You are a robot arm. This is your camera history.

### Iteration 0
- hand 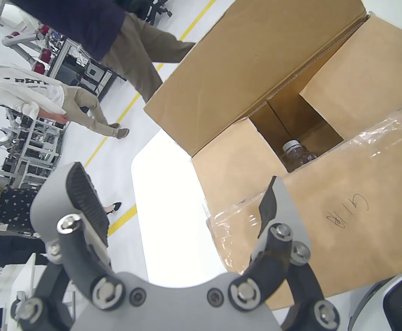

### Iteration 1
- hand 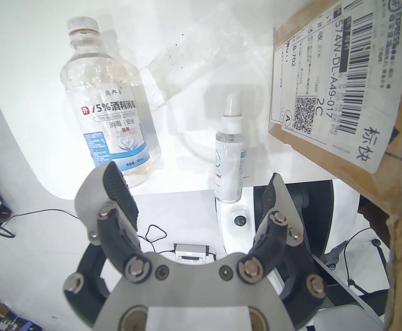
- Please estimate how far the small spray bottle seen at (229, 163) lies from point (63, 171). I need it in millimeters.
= 277
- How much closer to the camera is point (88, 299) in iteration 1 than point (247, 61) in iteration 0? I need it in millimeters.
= 207
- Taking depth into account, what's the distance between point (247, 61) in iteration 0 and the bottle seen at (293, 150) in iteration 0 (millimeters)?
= 180
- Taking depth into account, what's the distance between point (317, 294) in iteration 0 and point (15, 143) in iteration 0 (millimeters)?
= 5403
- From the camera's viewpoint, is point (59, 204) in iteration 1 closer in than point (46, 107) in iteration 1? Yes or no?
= No.
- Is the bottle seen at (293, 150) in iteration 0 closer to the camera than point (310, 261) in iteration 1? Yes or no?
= No.
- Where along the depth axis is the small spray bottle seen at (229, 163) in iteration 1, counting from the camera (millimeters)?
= 183
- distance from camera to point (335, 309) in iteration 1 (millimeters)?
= 349
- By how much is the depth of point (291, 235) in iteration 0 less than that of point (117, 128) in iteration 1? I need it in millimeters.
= 75
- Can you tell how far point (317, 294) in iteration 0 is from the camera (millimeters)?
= 72
